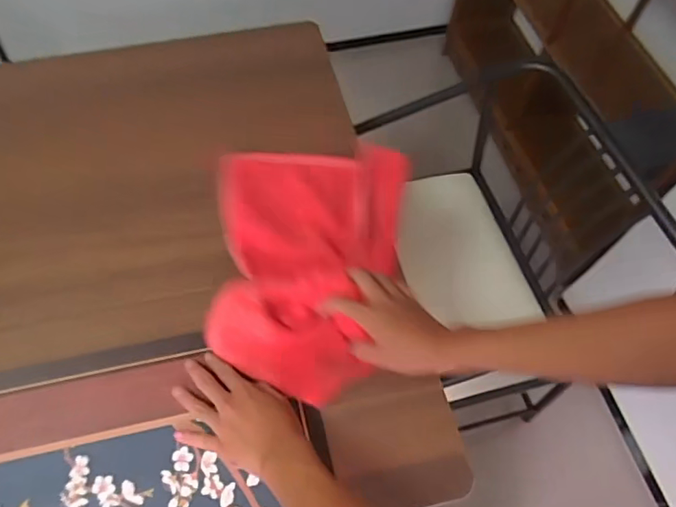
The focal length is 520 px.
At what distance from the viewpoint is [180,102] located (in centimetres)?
80.8

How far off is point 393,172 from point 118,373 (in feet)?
1.489

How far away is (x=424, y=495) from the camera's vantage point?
0.553 m

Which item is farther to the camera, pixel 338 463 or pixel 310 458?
pixel 338 463

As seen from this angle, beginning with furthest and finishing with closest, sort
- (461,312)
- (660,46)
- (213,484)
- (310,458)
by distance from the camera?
(660,46), (461,312), (213,484), (310,458)

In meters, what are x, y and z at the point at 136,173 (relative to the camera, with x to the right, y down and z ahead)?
(-0.293, -0.115, 0.746)

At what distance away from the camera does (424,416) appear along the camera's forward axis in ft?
1.973

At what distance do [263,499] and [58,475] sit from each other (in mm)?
222

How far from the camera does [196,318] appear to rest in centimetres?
63.9

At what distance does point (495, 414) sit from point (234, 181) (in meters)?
0.837

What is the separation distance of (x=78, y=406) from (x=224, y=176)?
0.348 metres

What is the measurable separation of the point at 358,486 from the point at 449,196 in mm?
692

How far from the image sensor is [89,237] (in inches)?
27.30

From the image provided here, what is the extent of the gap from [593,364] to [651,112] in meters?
0.971

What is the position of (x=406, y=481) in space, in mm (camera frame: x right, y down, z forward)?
(73, 245, 555)

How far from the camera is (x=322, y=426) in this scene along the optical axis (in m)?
0.572

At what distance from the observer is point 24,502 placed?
52.3 centimetres

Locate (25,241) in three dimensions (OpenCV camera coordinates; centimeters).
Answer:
(-43.4, -1.6, 70.0)

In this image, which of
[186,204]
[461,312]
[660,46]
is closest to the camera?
[186,204]

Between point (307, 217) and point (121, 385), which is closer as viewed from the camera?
point (121, 385)

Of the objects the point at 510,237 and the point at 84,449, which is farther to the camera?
the point at 510,237

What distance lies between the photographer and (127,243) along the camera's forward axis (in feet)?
2.247

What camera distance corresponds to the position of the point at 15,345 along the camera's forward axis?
612mm
